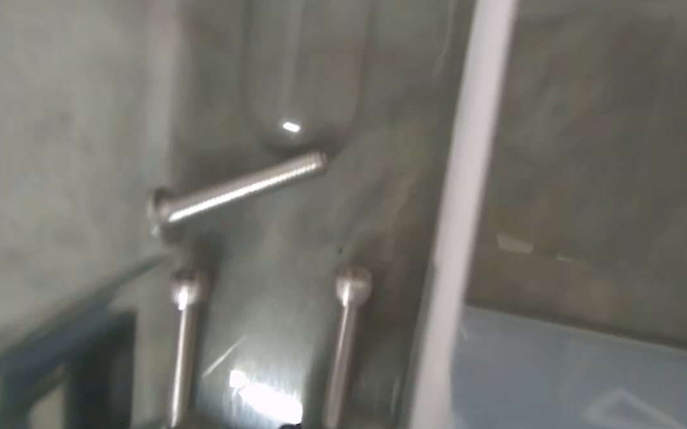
(1) Estimate how far from the lens the surface at (265, 55) is. Measure in millimeters. Leave out the unit.
Solution: 95
(2) closer to camera: the surface at (53, 402) or the surface at (519, 322)?
Solution: surface at (519, 322)
(3) Could you tell me how far apart the surface at (141, 227) and the surface at (519, 322) really are? Measure in millimeters. Leave out the unit.
Solution: 90
(4) How far from the camera would you say the surface at (131, 326) is? Measure in millimeters. Leave out the unit.
Solution: 115
